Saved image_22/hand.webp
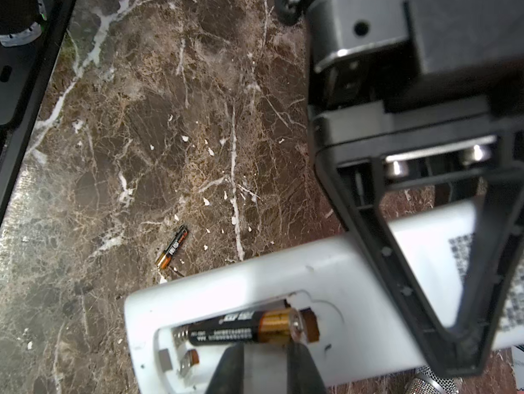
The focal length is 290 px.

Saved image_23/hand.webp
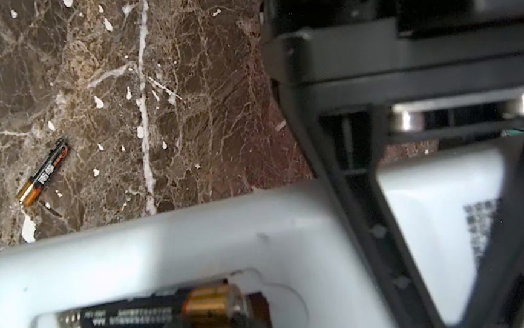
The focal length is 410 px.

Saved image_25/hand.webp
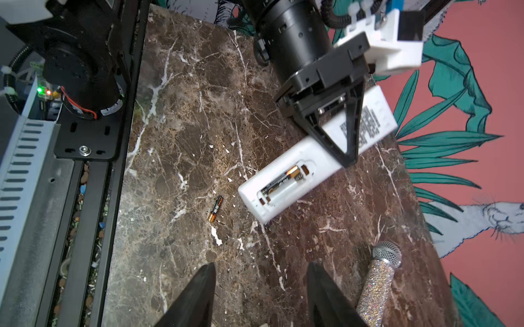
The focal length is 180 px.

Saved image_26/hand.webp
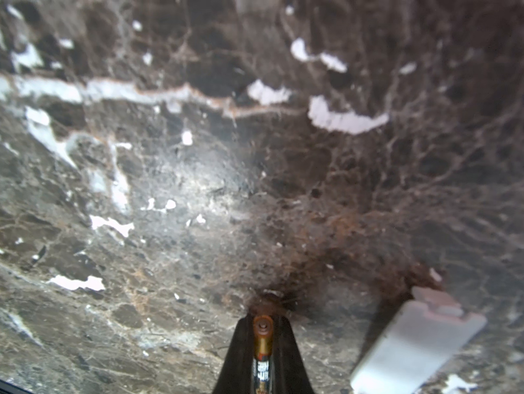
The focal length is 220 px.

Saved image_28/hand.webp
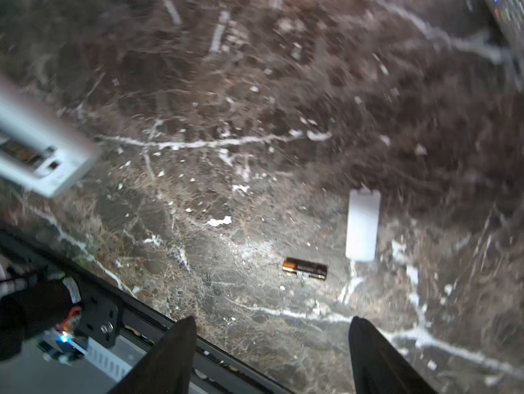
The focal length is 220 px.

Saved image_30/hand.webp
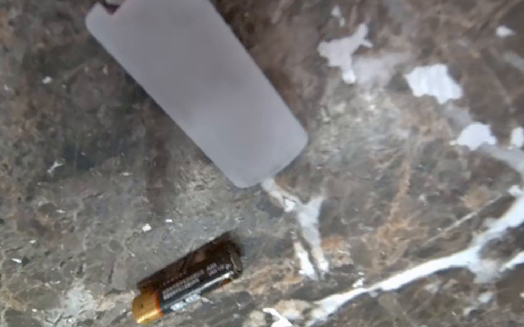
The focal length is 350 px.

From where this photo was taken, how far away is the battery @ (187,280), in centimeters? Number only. 11.7
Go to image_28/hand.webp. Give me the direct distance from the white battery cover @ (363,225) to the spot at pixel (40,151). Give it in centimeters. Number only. 24.8
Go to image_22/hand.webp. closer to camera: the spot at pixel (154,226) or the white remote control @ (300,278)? white remote control @ (300,278)
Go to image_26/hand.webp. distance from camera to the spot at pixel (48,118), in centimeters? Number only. 7.6
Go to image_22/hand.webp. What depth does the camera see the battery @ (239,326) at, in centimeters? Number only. 10.2
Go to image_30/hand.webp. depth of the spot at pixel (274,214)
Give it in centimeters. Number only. 11.5
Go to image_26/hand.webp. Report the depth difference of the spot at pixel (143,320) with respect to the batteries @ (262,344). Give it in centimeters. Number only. 2.3
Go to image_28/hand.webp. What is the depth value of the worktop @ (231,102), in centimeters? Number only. 23.8
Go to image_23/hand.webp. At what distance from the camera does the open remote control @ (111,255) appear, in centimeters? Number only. 10.4
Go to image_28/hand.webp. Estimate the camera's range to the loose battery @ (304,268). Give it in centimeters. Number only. 21.9
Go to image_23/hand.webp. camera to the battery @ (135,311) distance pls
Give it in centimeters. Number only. 10.5
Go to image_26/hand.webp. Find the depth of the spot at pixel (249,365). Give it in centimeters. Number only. 6.4
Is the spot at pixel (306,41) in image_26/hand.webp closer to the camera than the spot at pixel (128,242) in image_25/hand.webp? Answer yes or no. yes
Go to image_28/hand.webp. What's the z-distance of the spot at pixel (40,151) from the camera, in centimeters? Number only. 15.6
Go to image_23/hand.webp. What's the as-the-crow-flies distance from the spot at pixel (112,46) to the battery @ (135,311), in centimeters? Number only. 22.2
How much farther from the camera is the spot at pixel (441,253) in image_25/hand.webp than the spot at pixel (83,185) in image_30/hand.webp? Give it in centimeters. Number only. 39.6
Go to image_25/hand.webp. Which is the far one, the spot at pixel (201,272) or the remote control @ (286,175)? remote control @ (286,175)
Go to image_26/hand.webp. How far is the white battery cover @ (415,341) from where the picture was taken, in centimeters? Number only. 7.6
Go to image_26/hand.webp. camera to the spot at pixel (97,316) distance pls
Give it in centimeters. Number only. 11.4
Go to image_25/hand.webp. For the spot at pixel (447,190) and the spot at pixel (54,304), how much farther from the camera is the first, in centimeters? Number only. 28.2
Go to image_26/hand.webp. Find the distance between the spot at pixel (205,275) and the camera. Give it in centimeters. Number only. 9.2
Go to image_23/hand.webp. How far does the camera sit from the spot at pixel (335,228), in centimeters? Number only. 10.4
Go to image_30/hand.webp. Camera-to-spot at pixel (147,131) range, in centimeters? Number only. 9.9
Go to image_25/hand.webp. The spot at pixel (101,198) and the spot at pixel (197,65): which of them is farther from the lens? spot at pixel (197,65)
